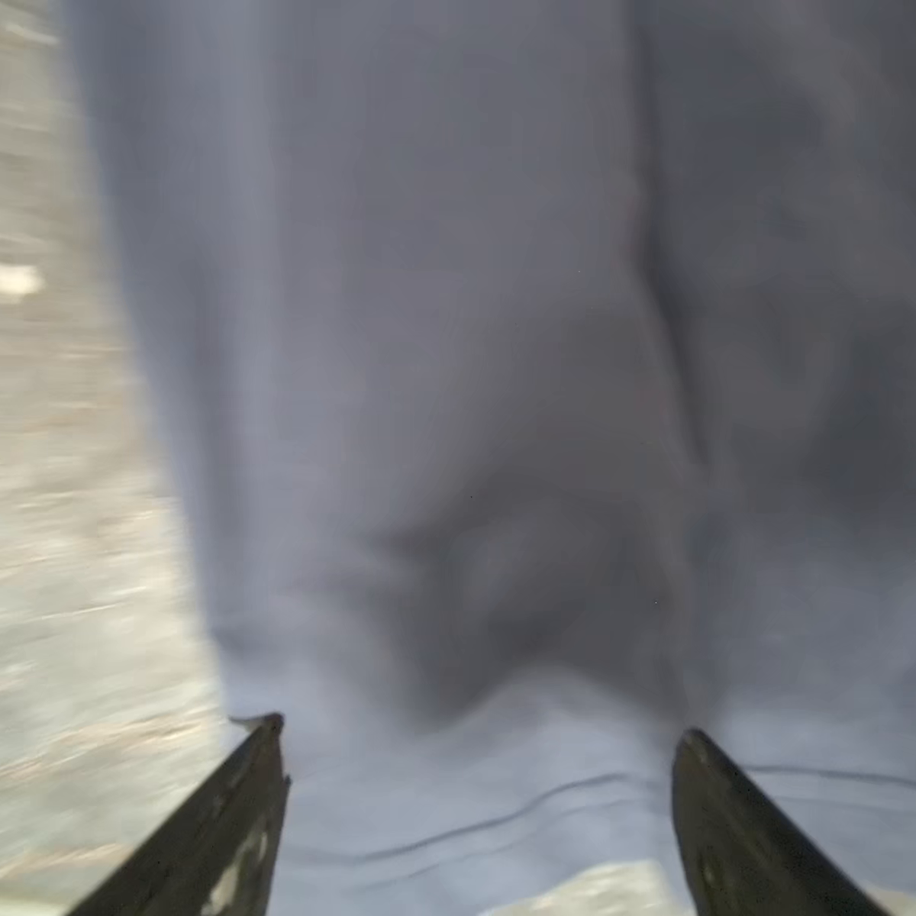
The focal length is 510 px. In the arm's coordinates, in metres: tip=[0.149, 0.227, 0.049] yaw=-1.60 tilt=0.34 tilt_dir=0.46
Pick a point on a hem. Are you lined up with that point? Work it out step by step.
Hem: pixel (572, 800)
Going straight down, the gripper lands at: (505, 628)
Offset right in the picture ≈ 0.019 m
Offset up in the picture ≈ -0.046 m
Picture right, in the arm's axes = (cos(yaw), sin(yaw)) = (cos(-1.60), sin(-1.60)) = (-0.029, -1.000)
Picture up, in the arm's axes = (-sin(yaw), cos(yaw)) = (1.000, -0.029)
Move = offset right × picture right + offset up × picture up = 0.019 × (-0.029, -1.000) + (-0.046) × (1.000, -0.029) = (-0.047, -0.018) m
Goal = tip + move = (0.149, 0.227) + (-0.047, -0.018) = (0.102, 0.209) m
Distance to move = √((-0.047)² + (-0.018)²) = 0.050 m
Lined up (within 0.02 m)? 0.050 ≥ 0.02, so no
